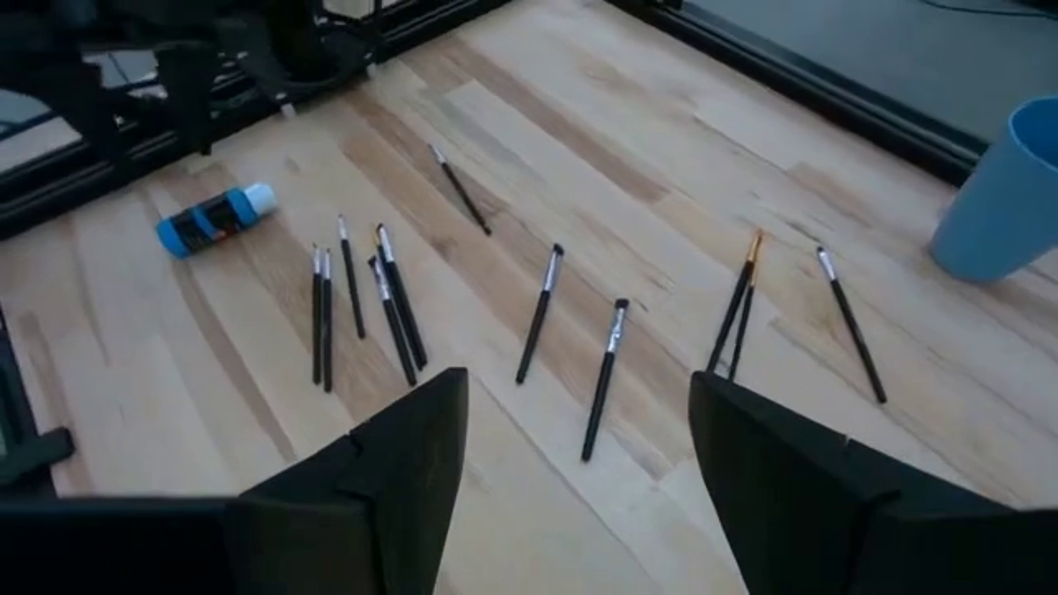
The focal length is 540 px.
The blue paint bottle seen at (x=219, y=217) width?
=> 3.5 centimeters, roughly.
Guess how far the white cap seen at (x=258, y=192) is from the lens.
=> The camera is 49.7 centimeters from the white cap seen at (x=258, y=192).
